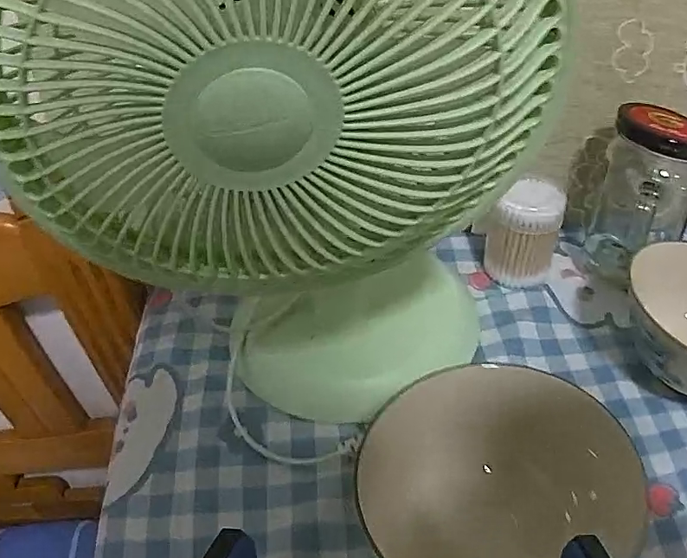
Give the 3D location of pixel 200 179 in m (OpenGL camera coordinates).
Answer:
(-0.045, 0.032, -0.161)

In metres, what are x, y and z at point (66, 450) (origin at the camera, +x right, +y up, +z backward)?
(-0.345, -0.188, -0.563)

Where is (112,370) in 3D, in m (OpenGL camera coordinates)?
(-0.221, -0.077, -0.467)

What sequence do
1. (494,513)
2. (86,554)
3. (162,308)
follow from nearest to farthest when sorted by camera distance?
(494,513)
(162,308)
(86,554)

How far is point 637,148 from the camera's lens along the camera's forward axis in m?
0.321

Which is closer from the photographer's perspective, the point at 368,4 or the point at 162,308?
the point at 368,4

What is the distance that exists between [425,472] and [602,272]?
0.799ft

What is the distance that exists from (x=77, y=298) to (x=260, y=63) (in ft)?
1.155

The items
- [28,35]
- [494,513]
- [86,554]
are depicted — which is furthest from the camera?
[86,554]

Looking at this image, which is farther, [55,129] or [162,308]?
[162,308]

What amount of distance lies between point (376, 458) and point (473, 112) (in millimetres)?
148

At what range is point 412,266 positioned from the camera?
38.8cm

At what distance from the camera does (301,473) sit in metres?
0.285

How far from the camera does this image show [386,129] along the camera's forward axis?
0.158m

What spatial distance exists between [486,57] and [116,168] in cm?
11.9

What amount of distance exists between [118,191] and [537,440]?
0.705ft

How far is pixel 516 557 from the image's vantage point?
0.694 feet

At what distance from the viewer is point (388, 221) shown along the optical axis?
185mm

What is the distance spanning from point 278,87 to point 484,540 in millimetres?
211

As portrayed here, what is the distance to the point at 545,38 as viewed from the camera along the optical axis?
0.162 metres

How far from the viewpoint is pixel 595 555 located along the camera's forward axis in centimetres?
8.8

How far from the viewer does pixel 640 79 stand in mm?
363

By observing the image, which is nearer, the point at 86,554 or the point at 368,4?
the point at 368,4
